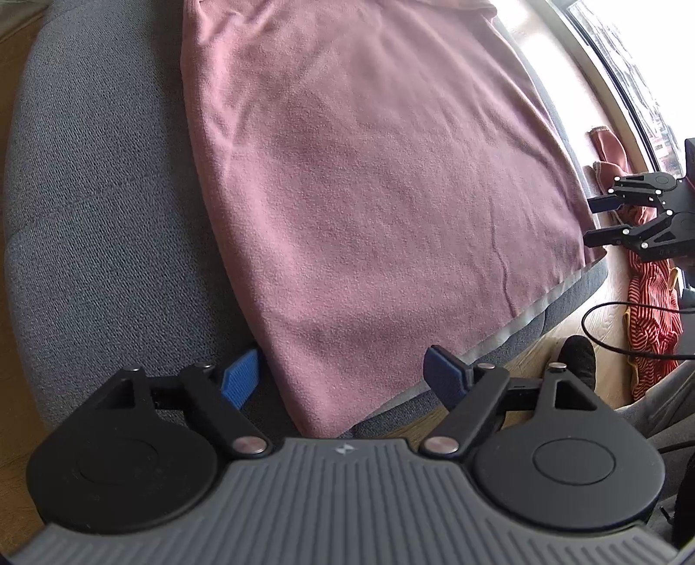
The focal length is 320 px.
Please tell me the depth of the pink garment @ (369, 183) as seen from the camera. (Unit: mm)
Approximately 188 mm

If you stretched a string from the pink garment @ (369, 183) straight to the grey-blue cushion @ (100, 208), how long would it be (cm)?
Approximately 15.6 cm

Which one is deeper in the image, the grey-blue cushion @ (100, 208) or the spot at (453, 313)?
The spot at (453, 313)

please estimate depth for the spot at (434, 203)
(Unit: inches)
Approximately 8.1 in

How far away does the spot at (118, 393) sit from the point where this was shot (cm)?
Approximately 7.3 cm

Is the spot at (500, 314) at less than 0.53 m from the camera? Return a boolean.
True

